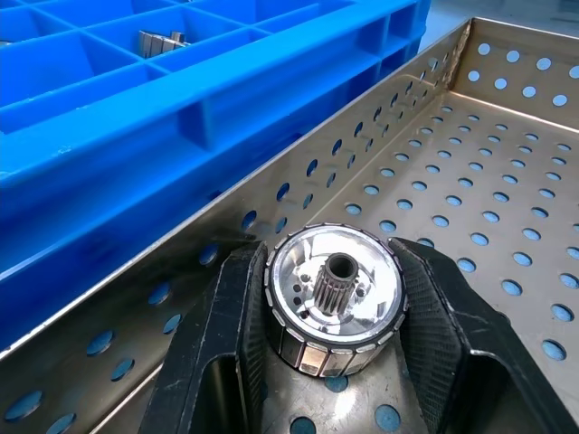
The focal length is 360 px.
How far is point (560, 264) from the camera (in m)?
0.13
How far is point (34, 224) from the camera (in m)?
0.08
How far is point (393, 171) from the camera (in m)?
0.17
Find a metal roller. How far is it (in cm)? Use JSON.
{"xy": [332, 296], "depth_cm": 8.3}
